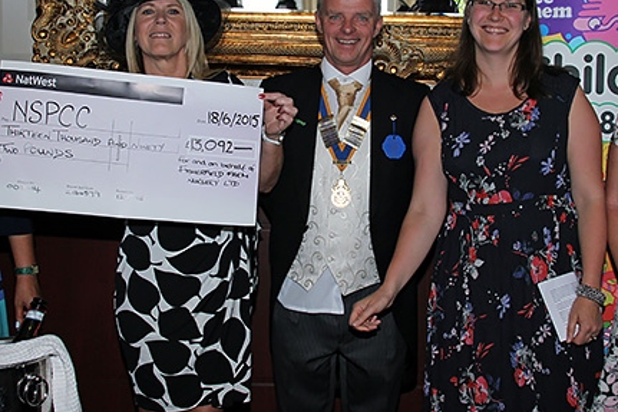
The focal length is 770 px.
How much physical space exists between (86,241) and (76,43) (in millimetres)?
743

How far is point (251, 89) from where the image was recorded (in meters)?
2.22

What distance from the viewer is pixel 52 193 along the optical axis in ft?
7.11

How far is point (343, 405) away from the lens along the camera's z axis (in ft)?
8.20

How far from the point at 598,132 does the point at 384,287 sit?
74cm

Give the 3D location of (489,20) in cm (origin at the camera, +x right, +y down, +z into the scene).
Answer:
(51, -53, 218)

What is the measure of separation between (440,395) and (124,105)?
1247 mm

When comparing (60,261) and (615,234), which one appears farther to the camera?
(60,261)

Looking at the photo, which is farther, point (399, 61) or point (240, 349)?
point (399, 61)

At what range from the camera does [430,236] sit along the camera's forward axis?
2294 mm

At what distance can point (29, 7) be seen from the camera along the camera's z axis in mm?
2894

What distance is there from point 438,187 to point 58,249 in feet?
4.89

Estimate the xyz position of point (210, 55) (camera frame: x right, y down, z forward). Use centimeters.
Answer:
(-37, -56, 281)

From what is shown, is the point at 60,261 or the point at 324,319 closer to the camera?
the point at 324,319

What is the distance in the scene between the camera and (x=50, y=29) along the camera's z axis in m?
2.79

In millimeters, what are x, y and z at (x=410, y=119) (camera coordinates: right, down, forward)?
(316, -267, 2386)

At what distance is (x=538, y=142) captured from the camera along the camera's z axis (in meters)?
2.15

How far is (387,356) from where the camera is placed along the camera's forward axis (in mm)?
2399

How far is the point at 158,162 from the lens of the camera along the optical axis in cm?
220

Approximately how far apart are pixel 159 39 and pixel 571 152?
124cm

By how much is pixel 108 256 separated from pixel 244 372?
827 mm
